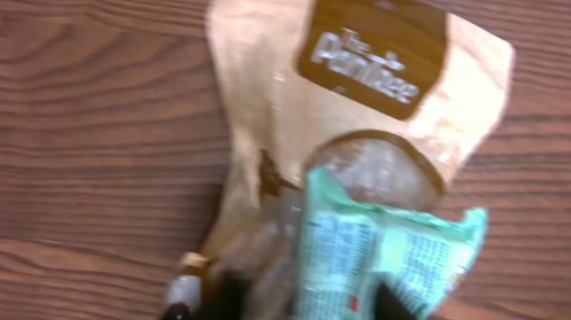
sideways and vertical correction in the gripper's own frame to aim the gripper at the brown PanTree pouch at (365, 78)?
Right: 3.1 centimetres, up: 2.8 centimetres.
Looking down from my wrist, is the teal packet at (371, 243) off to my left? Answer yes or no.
No.
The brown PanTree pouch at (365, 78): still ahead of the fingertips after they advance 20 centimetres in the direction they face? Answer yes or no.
No.
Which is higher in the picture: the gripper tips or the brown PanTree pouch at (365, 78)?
The brown PanTree pouch at (365, 78).
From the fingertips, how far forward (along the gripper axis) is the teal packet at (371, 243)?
Approx. 3.9 centimetres.
